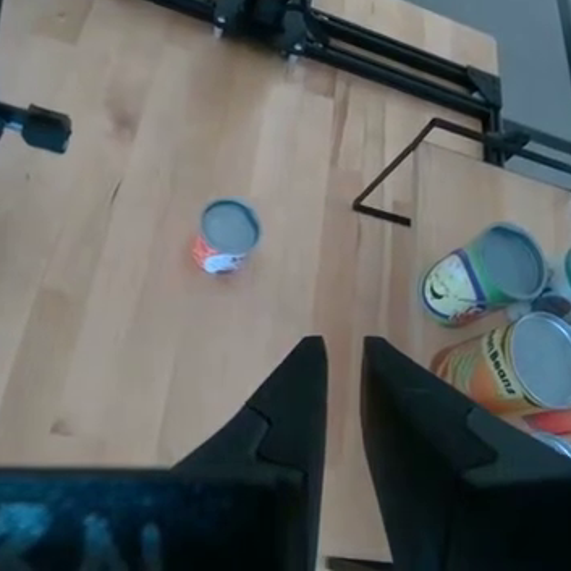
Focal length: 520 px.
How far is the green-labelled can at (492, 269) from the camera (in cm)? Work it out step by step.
True span ≈ 10.2 cm
Endpoints: (421, 296), (541, 252)
Span in the image = sqrt((541 - 421)^2 + (296 - 252)^2) = 128 px
Distance = focal length * true span / span in the image = 520 * 10.2 / 128 = 41.4 cm
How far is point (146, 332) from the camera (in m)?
0.524
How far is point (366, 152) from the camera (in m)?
0.706
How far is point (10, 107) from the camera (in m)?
0.385
